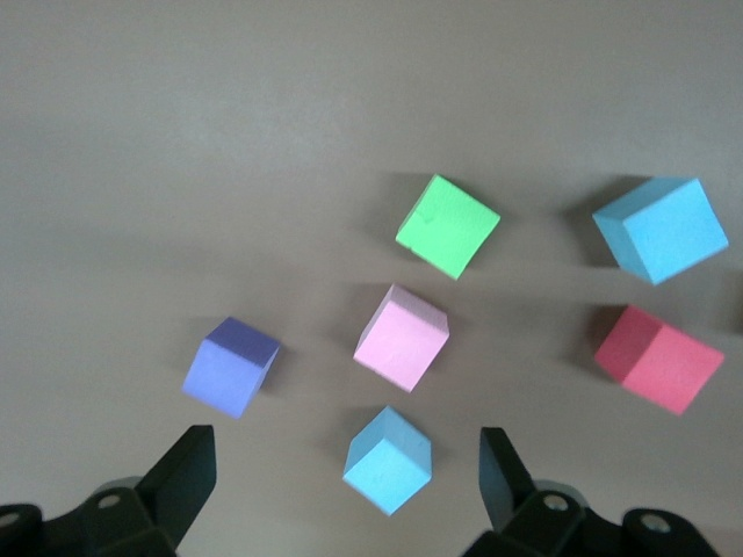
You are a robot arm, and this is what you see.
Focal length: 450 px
At what distance from the camera does the green cube near (447, 225) appear? No need to be exact. -> 0.35 meters.
At what distance from the camera does the pink cube near (406, 333) appear? No need to be exact. -> 0.38 meters.
You're looking through the wrist camera. How would you move to aim straight at the green cube near (447, 225)? No need to be exact. -> Right: 0.07 meters, then up: 0.09 meters.
